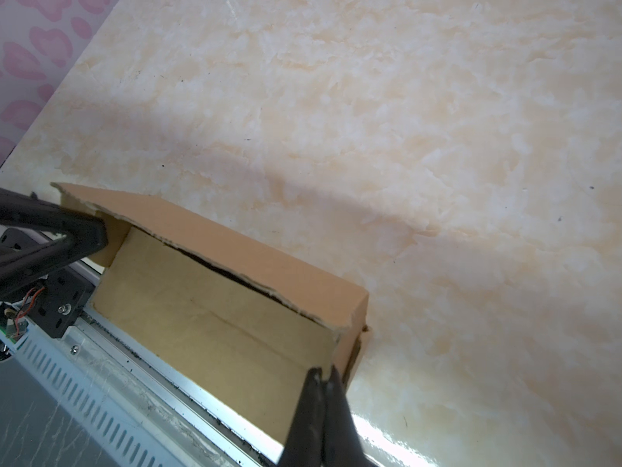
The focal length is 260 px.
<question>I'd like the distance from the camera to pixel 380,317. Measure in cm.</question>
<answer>25.7 centimeters.</answer>
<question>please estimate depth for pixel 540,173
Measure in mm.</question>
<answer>It's 256 millimeters away.</answer>
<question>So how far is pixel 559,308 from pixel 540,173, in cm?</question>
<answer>Roughly 12.3 centimeters.</answer>
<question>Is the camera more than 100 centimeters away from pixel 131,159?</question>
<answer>no</answer>
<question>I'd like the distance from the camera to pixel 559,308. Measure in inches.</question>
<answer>Its depth is about 8.8 inches.</answer>
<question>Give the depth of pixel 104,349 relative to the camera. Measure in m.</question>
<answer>About 0.322 meters.</answer>
